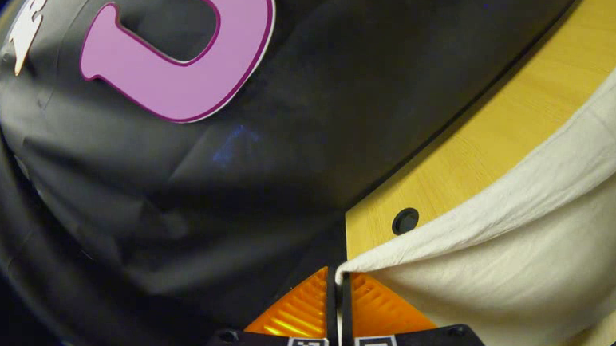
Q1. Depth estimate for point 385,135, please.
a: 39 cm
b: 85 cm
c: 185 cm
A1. a: 39 cm

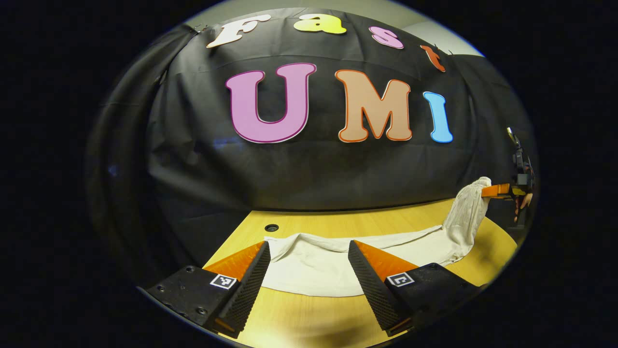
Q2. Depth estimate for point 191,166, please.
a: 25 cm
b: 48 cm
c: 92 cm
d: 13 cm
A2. b: 48 cm

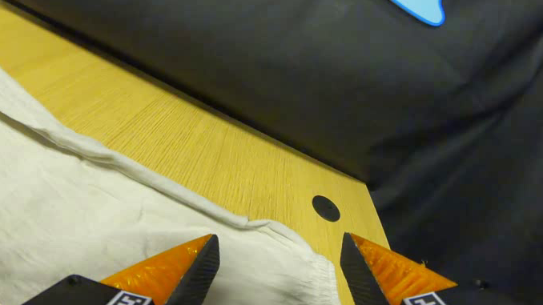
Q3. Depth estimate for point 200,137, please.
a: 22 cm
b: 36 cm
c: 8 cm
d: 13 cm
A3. b: 36 cm

